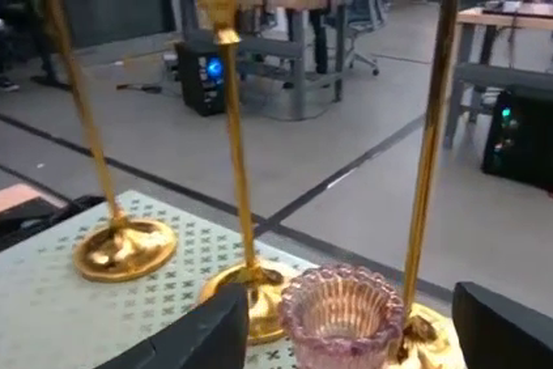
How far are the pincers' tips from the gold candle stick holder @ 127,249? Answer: Something like 21.8 cm.
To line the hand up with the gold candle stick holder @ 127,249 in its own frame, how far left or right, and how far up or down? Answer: Move 13.8 cm to the left and 5.1 cm down.
